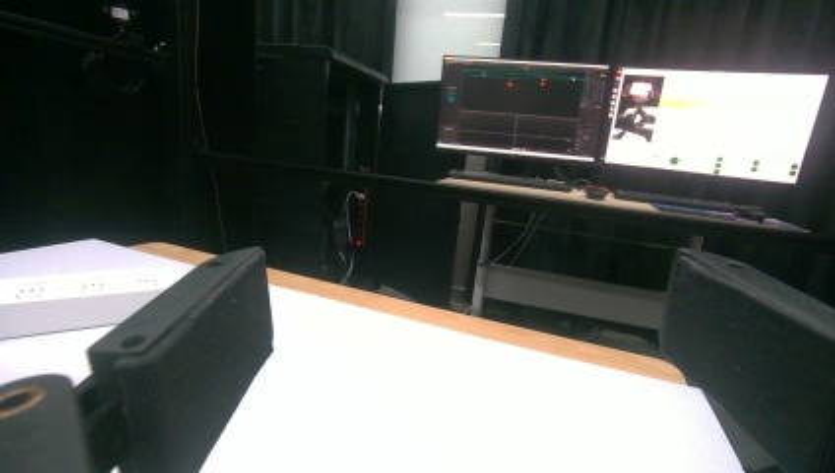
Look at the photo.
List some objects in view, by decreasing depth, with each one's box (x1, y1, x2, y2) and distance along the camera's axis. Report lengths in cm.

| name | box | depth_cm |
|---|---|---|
| desk | [439, 177, 807, 329] | 172.6 |
| black cabinet | [252, 43, 388, 284] | 172.1 |
| computer monitor | [437, 55, 610, 162] | 172.0 |
| black keyboard | [447, 169, 573, 191] | 164.8 |
| computer monitor | [603, 67, 827, 183] | 144.5 |
| black keyboard | [614, 189, 764, 215] | 143.3 |
| black computer mouse | [585, 185, 609, 199] | 139.5 |
| black computer mouse | [735, 205, 766, 223] | 121.4 |
| desk | [435, 177, 835, 254] | 110.3 |
| white power strip | [0, 268, 185, 305] | 40.1 |
| desk | [203, 270, 742, 473] | 34.5 |

